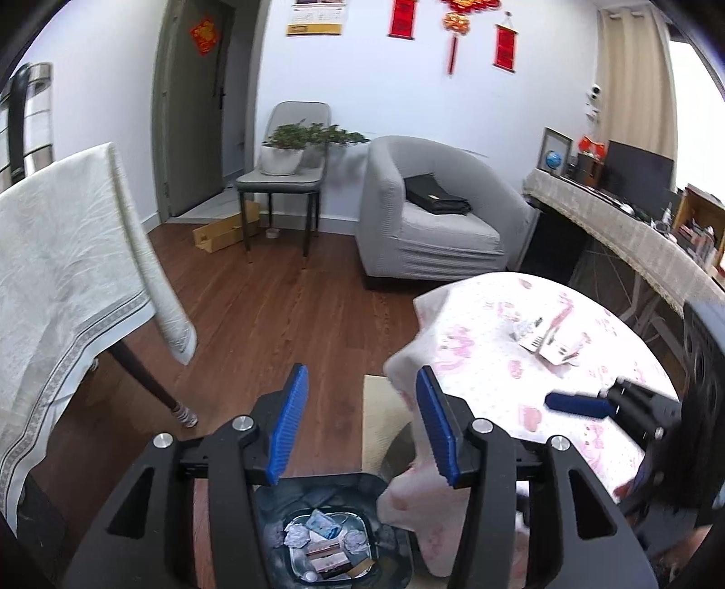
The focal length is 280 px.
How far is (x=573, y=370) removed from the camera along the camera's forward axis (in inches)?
10.40

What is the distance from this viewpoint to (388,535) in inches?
17.75

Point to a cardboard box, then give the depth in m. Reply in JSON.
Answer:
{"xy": [222, 231], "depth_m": 1.544}

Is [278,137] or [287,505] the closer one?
[287,505]

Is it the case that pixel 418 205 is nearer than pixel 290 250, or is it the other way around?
pixel 418 205

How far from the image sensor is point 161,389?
0.528m

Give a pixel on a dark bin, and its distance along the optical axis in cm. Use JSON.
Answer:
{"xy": [271, 507], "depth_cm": 39.6}

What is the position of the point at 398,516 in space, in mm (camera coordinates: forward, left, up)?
(255, -46, -256)

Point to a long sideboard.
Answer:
(635,236)

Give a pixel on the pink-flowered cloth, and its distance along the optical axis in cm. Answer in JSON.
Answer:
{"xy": [490, 344], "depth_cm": 29.1}

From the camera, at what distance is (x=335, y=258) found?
1.478 meters

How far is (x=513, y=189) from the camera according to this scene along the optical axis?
3.564ft

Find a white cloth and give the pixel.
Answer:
[59,271]

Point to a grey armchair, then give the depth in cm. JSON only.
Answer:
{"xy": [431, 217], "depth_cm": 112.0}

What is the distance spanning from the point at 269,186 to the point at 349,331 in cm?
73.0

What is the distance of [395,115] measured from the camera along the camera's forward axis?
4.310 ft

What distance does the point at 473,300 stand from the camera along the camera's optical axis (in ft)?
1.173

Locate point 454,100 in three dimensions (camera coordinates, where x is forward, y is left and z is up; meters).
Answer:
(1.226, -0.539, 1.141)

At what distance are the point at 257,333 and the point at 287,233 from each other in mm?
899

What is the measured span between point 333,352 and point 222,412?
427 mm

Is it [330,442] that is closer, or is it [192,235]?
[330,442]

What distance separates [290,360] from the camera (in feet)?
2.941
